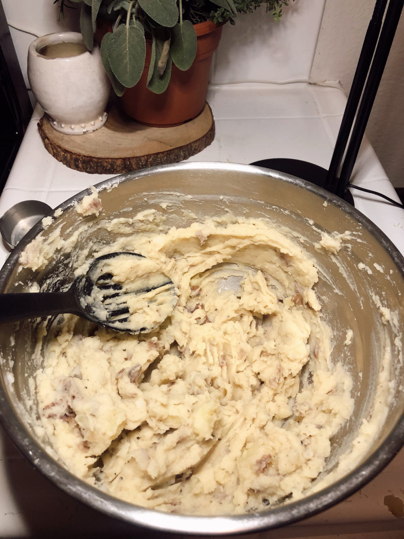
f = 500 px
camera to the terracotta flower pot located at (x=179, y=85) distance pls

Depth: 65.9 cm.

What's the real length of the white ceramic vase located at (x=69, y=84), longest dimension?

It measures roughly 13.5 cm.

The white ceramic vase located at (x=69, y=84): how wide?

9.5 cm, roughly.

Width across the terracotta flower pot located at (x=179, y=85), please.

Close to 16.9 cm.

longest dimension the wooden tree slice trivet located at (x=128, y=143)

Roughly 22.6 cm at its longest.

